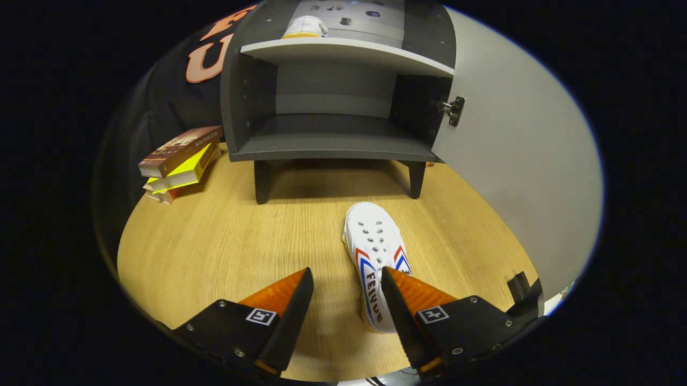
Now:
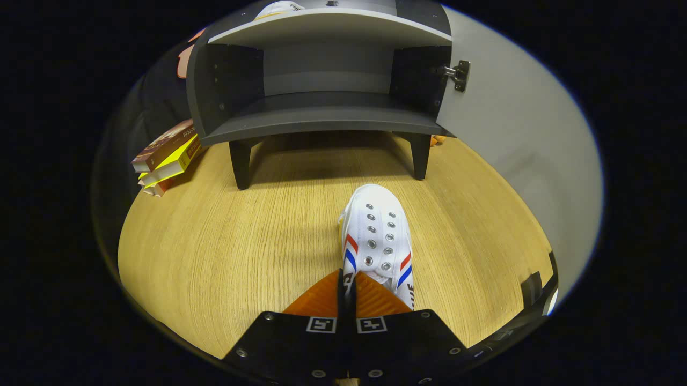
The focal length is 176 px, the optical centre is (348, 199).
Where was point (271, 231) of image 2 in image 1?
[294, 241]
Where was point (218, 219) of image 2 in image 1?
[239, 230]
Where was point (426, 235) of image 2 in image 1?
[422, 243]
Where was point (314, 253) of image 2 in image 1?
[334, 260]
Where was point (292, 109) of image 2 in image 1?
[312, 134]
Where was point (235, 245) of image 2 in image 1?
[260, 253]
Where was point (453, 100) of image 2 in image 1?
[447, 134]
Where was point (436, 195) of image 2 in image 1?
[429, 211]
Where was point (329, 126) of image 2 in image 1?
[348, 155]
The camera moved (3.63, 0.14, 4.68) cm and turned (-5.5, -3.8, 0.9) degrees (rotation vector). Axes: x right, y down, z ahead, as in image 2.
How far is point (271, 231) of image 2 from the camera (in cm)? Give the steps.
In image 1: (294, 241)
Lens distortion: too large to triangulate
Depth ≈ 20.7 cm
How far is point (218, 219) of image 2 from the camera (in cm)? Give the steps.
In image 1: (239, 230)
Lens distortion: too large to triangulate
Depth ≈ 21.1 cm
